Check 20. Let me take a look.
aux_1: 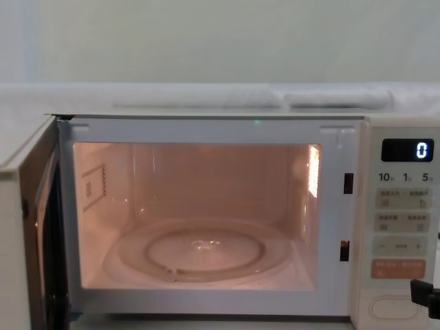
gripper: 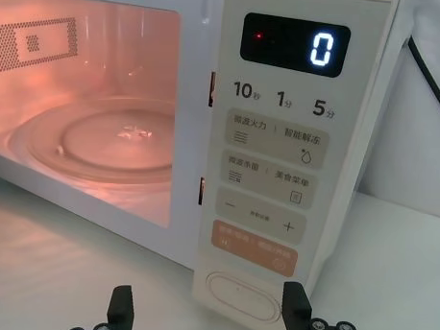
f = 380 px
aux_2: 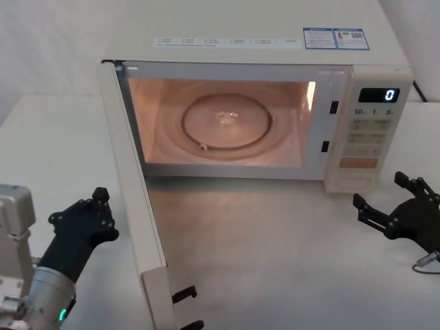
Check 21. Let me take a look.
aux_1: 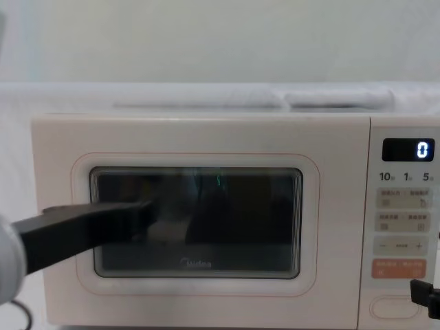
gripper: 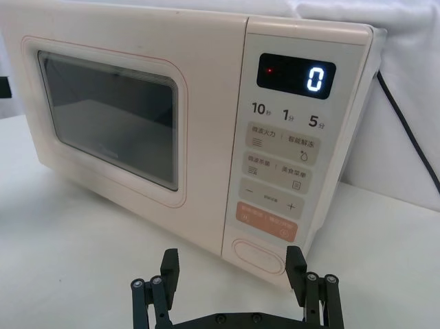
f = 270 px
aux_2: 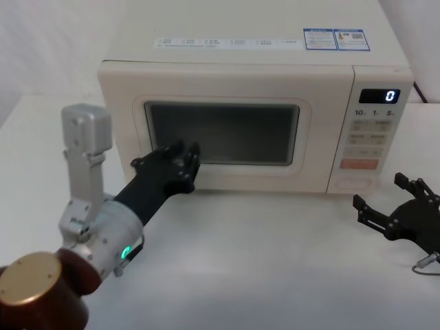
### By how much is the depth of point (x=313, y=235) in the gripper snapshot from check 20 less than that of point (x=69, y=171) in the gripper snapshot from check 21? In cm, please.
18.0 cm.

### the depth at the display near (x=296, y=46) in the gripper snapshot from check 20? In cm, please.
19.0 cm.

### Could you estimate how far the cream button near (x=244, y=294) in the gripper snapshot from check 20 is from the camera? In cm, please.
27.0 cm.

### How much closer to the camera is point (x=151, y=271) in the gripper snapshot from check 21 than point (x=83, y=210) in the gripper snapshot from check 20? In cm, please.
7.1 cm.

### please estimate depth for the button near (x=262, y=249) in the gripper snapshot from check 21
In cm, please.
26.5 cm.

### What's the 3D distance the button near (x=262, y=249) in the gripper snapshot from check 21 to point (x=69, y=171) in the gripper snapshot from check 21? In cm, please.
31.4 cm.

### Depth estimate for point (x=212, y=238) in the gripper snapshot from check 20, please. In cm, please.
26.3 cm.

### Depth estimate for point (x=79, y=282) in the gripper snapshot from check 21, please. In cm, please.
28.2 cm.

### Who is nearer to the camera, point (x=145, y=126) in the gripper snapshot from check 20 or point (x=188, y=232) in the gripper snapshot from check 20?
Point (x=188, y=232) in the gripper snapshot from check 20.

